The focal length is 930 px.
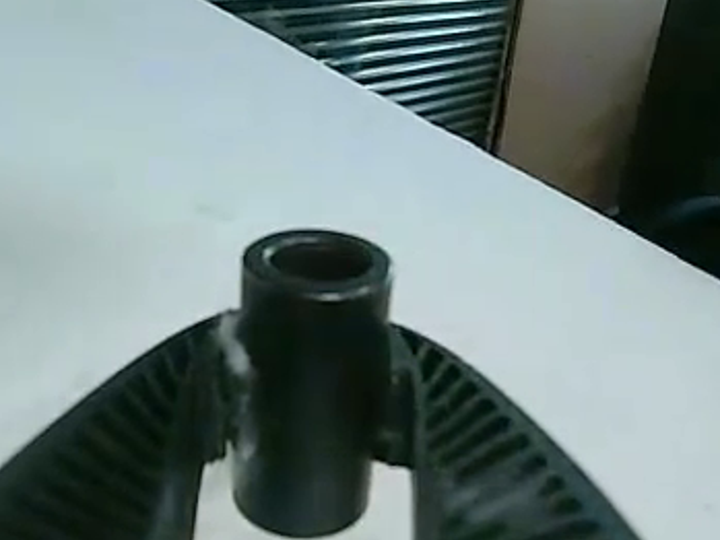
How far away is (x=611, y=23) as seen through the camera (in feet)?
4.06

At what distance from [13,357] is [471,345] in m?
0.18

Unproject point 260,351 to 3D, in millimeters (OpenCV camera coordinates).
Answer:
(-12, 10, 116)

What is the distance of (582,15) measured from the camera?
1.19 m

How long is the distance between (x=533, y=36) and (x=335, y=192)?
0.74m

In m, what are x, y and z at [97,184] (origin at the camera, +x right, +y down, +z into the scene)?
(-0.122, -0.040, 0.428)

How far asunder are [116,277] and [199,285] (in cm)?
3.3

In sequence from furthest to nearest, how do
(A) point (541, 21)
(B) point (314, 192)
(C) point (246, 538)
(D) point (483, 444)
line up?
(A) point (541, 21) → (B) point (314, 192) → (C) point (246, 538) → (D) point (483, 444)

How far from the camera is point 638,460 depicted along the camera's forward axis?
1.137 ft

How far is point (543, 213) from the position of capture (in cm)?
50.1

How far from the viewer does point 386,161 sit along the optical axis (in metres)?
0.51

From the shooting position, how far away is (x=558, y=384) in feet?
1.23

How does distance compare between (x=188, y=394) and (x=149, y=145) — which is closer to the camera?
(x=188, y=394)

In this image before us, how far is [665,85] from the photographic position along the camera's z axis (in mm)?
1451

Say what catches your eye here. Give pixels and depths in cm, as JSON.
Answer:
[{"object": "sleeve", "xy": [314, 378], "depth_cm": 11.6}]

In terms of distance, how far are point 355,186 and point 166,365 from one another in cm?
36.8

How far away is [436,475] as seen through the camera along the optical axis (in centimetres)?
10.0

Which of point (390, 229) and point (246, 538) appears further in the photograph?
point (390, 229)
